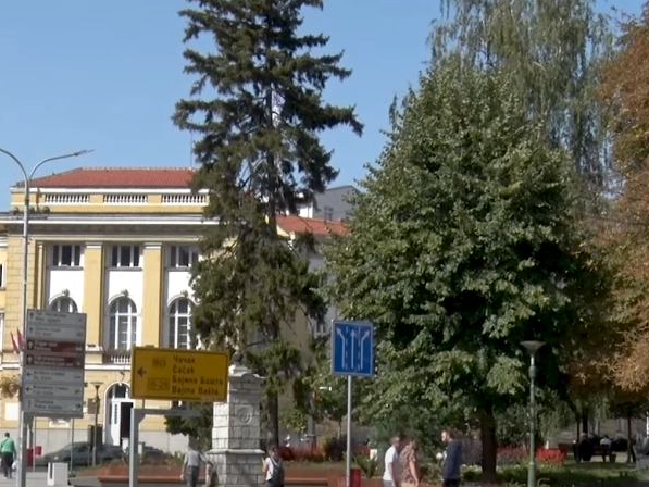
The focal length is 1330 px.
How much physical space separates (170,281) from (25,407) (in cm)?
4232

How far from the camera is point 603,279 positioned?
34.5 metres

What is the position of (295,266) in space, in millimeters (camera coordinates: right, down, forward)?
(-1078, 858, 48833)

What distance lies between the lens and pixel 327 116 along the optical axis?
50130 mm

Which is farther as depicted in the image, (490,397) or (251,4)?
(251,4)

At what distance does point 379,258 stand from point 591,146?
12597mm

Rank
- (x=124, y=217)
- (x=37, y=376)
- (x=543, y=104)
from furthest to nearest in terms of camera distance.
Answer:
(x=124, y=217)
(x=543, y=104)
(x=37, y=376)

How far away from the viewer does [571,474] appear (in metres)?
38.7

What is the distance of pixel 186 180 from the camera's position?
75320 millimetres

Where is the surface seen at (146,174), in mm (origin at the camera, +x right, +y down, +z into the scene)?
(-10499, -4060, 78494)

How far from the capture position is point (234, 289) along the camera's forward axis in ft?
161

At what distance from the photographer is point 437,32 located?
45629 millimetres

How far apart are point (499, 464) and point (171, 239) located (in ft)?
95.9

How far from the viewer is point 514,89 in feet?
130

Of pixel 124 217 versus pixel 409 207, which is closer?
pixel 409 207

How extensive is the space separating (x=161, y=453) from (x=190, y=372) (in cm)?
3322

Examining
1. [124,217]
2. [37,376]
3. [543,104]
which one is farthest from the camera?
[124,217]

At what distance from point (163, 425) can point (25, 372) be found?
41.2 metres

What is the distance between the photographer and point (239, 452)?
115 feet

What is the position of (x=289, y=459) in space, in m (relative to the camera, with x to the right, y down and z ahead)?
(-1.41, 8.72, 53.60)

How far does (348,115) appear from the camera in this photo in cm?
5042

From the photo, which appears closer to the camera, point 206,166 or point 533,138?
point 533,138

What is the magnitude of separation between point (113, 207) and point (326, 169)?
89.0ft
